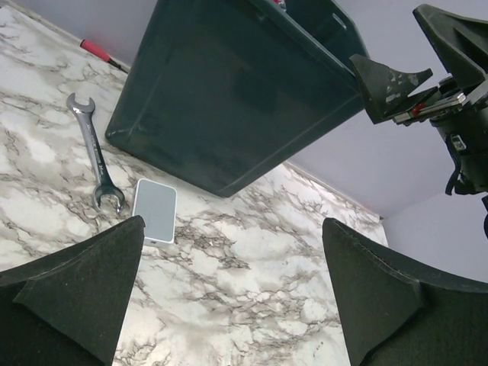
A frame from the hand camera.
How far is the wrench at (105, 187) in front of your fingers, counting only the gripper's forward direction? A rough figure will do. around 21 cm
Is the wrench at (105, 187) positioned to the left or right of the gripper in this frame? left
